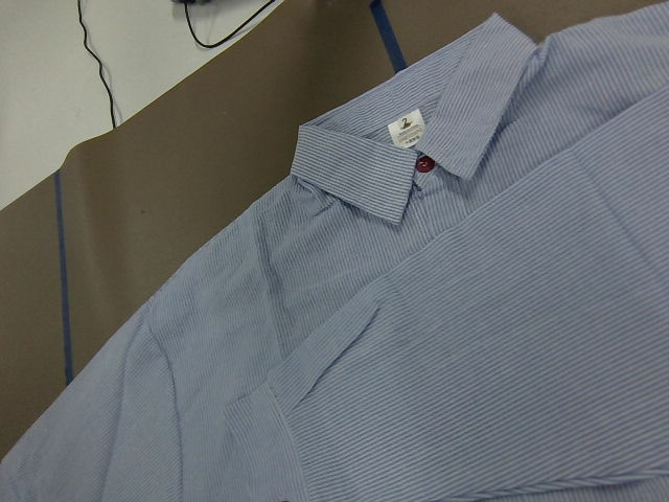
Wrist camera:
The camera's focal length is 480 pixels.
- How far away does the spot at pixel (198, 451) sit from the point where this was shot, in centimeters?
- About 37.4 centimeters.
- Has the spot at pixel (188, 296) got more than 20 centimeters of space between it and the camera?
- yes
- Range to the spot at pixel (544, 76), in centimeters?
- It's about 30.9 centimeters away.
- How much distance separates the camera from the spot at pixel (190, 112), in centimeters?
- Close to 47.2 centimeters.
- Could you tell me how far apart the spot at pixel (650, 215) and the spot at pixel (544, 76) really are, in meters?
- ~0.110 meters
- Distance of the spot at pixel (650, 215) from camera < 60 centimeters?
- yes
